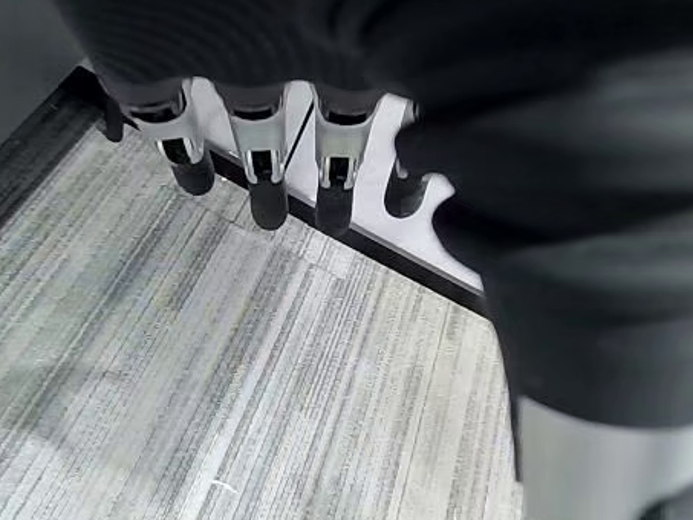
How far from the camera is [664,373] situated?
0.067 meters

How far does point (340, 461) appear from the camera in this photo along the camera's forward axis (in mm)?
625

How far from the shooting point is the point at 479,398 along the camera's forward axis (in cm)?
77.7

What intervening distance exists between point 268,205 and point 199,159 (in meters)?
0.028

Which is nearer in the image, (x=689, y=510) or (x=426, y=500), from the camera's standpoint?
(x=689, y=510)

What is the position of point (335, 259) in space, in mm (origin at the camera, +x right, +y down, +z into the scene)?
(-20, 1, 794)

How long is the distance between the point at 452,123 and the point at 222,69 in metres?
0.042

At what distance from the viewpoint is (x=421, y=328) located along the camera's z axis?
2.617 feet

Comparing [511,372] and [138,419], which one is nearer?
[511,372]

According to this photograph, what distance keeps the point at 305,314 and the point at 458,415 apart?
29.0 cm

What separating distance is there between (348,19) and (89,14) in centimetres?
3.9

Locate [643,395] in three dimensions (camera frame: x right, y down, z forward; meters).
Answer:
(0.042, 0.020, 0.070)

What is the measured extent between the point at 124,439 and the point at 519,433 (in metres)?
0.552

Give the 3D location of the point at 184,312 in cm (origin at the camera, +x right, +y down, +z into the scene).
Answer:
(-22.6, 7.4, 63.4)

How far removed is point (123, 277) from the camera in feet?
2.038

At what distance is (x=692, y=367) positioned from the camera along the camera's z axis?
0.066m

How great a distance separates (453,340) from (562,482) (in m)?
0.749

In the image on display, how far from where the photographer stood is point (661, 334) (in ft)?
0.212

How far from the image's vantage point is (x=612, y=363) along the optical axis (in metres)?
0.069

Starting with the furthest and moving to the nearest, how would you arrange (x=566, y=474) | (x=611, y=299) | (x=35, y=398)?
(x=35, y=398), (x=566, y=474), (x=611, y=299)

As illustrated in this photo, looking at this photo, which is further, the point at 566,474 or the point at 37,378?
the point at 37,378

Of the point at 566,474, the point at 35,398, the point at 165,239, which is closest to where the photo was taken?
the point at 566,474

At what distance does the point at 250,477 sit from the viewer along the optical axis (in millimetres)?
560
